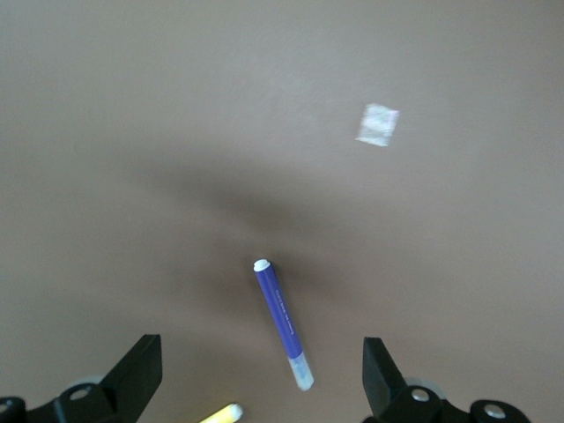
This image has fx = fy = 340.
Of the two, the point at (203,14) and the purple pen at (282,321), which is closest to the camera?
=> Closer: the point at (203,14)
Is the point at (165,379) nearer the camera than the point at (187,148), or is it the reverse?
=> The point at (187,148) is closest.
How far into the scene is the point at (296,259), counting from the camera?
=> The point at (296,259) sits about 11.8 in away.
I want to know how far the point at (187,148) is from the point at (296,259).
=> Best guess: 5.2 in.
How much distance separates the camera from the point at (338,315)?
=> Around 12.4 in.
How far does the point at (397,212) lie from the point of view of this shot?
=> About 11.3 in from the camera.
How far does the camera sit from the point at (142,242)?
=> Depth: 11.8 in.
